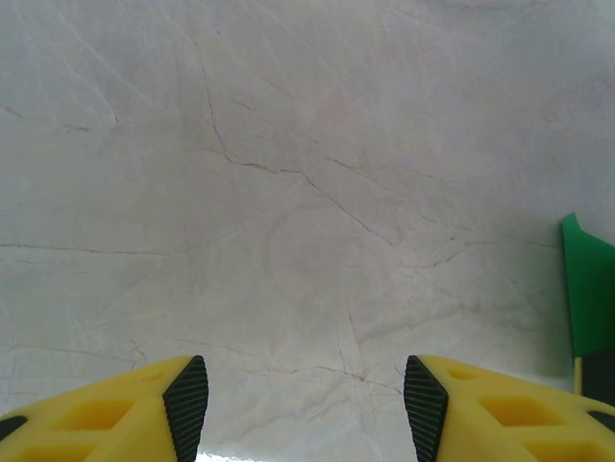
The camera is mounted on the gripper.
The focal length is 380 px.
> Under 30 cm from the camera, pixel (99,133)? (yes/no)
Yes.
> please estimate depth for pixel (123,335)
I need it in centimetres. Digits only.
14.9
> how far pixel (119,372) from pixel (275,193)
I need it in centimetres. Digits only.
9.8
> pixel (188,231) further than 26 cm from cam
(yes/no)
No.
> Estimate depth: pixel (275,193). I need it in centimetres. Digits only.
17.5
